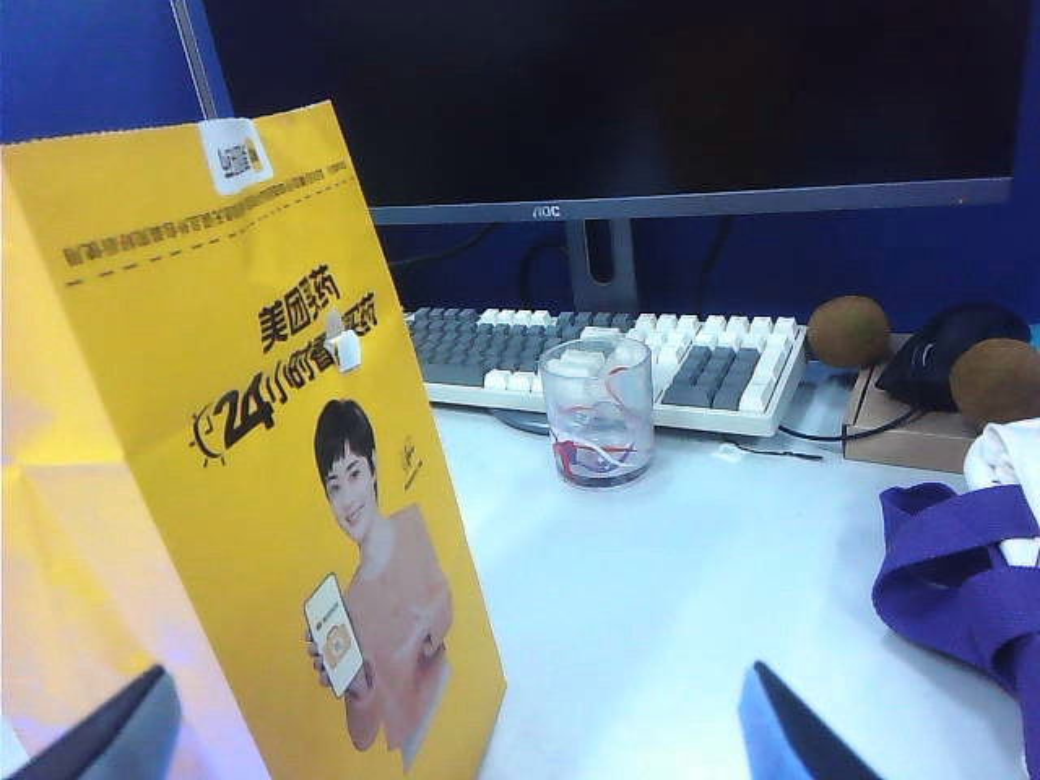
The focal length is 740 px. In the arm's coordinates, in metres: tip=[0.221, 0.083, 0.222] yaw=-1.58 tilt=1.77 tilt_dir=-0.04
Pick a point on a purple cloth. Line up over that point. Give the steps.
Purple cloth: pixel (948, 592)
Where the gripper would land: below the picture
Error right in the picture ≈ 0.182 m
Error up in the picture ≈ 0.224 m
Picture right, in the arm's axes = (cos(yaw), sin(yaw)) = (cos(-1.58), sin(-1.58)) = (-0.009, -1.000)
Picture up, in the arm's axes = (-sin(yaw), cos(yaw)) = (1.000, -0.009)
Move = error right × picture right + error up × picture up = 0.182 × (-0.009, -1.000) + 0.224 × (1.000, -0.009) = (0.222, -0.184) m
Target = tip + move = (0.221, 0.083) + (0.222, -0.184) = (0.443, -0.101) m
Length of the move = √(0.222² + (-0.184)²) = 0.288 m
Lined up before moving (within 0.02 m)? 0.288 ≥ 0.02, so no
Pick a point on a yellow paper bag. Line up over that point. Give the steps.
Yellow paper bag: pixel (189, 260)
Where the gripper would land: below the picture
Error right in the picture ≈ -0.070 m
Error up in the picture ≈ 0.100 m
Picture right, in the arm's axes = (cos(yaw), sin(yaw)) = (cos(-1.58), sin(-1.58)) = (-0.009, -1.000)
Picture up, in the arm's axes = (-sin(yaw), cos(yaw)) = (1.000, -0.009)
Move = error right × picture right + error up × picture up = -0.070 × (-0.009, -1.000) + 0.100 × (1.000, -0.009) = (0.101, 0.069) m
Target = tip + move = (0.221, 0.083) + (0.101, 0.069) = (0.322, 0.152) m
Length of the move = √(0.101² + 0.069²) = 0.122 m
Lined up before moving (within 0.02 m)? 0.122 ≥ 0.02, so no
